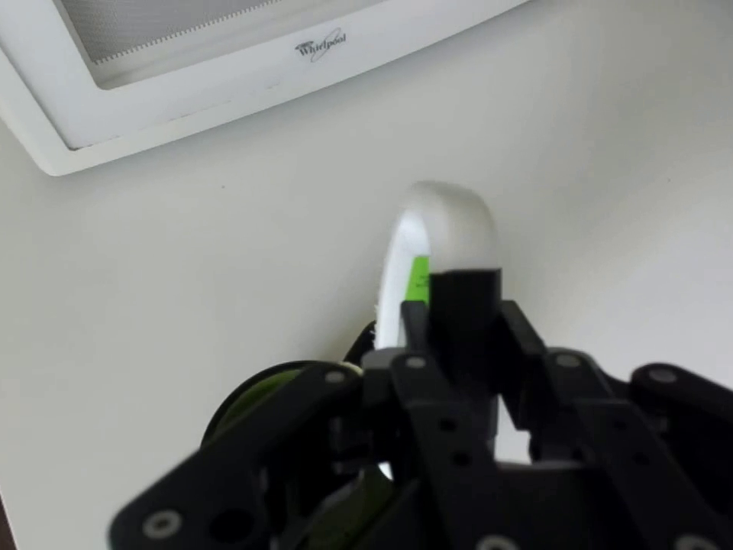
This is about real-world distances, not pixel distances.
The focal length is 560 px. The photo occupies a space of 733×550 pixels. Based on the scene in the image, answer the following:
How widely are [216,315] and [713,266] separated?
357 millimetres

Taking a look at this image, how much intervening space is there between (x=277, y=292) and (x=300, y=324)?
2.9cm

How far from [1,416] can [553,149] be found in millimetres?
437

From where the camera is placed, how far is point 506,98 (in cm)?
47.6

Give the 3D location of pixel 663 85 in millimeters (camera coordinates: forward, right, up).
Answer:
(492, 256, 163)

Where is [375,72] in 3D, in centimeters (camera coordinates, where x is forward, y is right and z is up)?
(48.2, 0.7, 17.4)

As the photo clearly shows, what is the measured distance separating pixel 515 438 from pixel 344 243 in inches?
6.91

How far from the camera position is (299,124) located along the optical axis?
1.487 ft

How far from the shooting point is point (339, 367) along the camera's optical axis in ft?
0.402

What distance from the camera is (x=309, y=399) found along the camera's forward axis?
111mm

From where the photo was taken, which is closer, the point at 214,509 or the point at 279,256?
the point at 214,509

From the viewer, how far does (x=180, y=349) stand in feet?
1.205

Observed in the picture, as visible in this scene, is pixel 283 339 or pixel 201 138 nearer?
pixel 283 339

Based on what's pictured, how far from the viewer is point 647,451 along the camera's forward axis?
9.1cm

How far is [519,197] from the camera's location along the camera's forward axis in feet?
1.420

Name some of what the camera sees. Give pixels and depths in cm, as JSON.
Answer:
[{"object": "brush", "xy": [452, 221], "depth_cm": 16.7}]

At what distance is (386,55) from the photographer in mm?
447

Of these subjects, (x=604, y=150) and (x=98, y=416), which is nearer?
(x=98, y=416)
